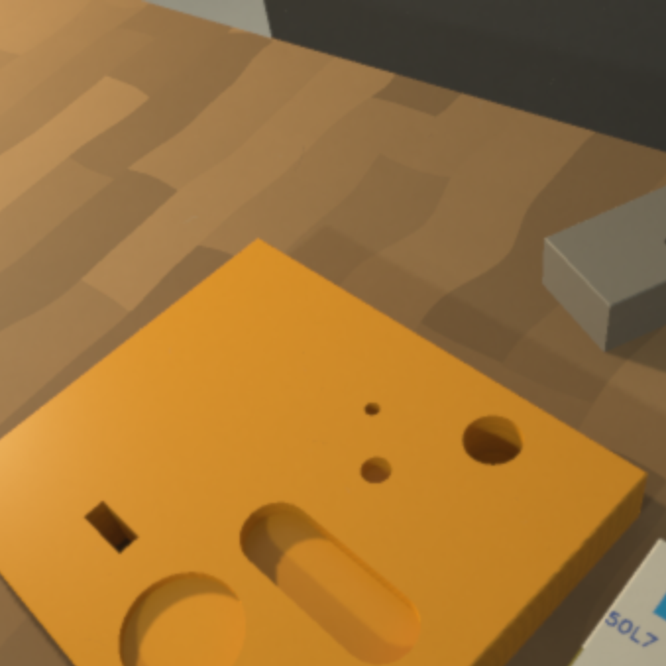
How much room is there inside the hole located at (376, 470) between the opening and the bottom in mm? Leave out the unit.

6

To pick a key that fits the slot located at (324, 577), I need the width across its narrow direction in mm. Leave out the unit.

22

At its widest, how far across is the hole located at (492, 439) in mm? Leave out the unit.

18

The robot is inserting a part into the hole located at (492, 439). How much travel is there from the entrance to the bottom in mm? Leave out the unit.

21

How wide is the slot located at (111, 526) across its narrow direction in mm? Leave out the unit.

8

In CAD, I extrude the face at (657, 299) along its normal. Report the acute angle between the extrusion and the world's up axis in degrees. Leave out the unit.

90

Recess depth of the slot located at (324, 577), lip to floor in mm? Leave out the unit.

7

